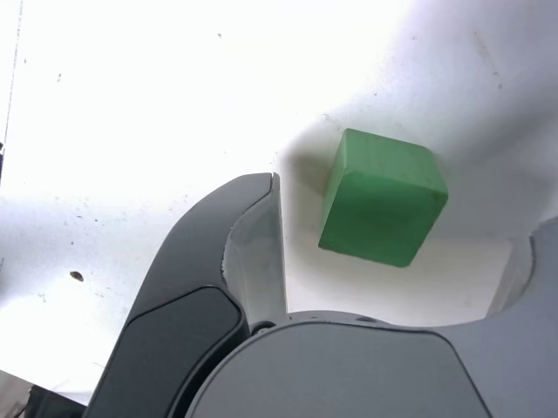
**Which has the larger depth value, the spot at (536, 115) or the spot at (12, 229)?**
The spot at (12, 229).

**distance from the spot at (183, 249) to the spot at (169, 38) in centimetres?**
About 10.6 centimetres.

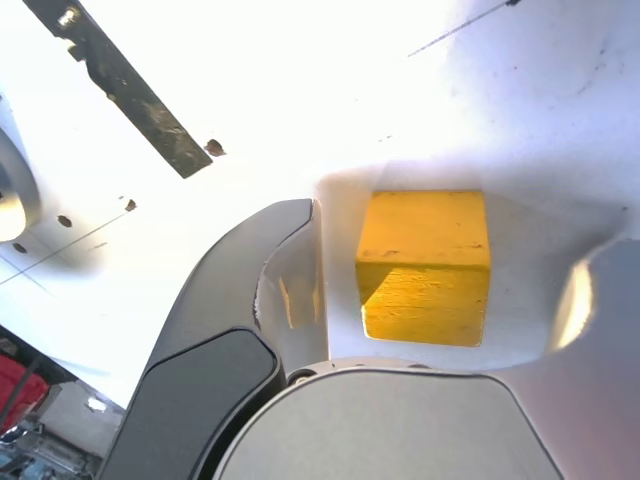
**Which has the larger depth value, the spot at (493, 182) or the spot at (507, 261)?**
The spot at (507, 261).

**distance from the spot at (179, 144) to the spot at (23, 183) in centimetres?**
About 9.3 centimetres.

